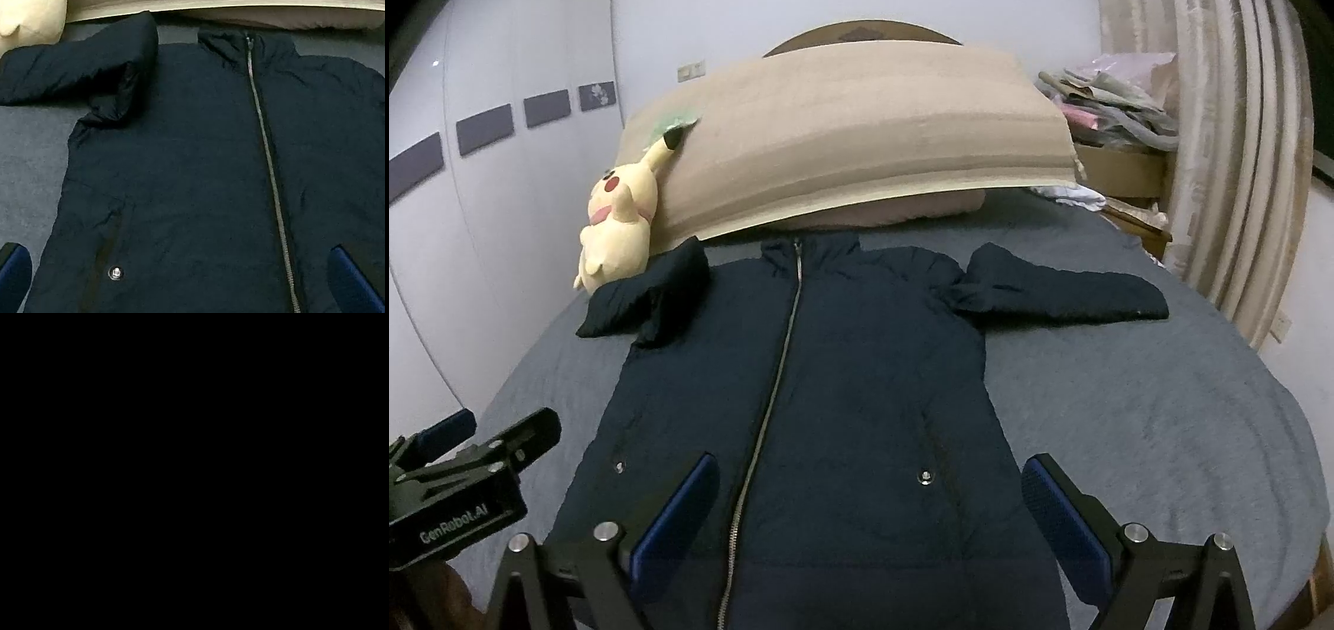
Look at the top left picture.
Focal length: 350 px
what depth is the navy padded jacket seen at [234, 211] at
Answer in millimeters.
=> 349 mm from the camera.
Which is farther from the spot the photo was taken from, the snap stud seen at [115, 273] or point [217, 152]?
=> Point [217, 152], it's more distant.
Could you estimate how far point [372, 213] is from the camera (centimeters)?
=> Maybe 34.5 cm.
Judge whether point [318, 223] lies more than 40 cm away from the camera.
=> No
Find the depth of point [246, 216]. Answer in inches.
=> The camera is 13.5 in from point [246, 216].
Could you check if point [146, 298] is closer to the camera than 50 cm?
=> Yes
